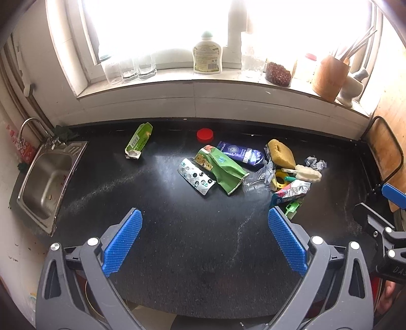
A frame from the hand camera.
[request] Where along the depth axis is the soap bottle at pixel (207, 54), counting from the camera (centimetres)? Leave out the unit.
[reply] 31.6
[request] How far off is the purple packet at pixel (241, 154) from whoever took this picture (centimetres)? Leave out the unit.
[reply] 40.4
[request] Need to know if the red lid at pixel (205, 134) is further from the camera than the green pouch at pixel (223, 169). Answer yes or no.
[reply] Yes
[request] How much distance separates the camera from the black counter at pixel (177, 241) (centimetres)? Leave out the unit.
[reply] 30.1
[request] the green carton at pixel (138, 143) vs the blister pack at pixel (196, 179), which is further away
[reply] green carton
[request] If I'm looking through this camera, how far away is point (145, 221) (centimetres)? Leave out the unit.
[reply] 32.6
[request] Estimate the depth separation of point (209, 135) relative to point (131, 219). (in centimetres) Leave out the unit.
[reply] 34.7
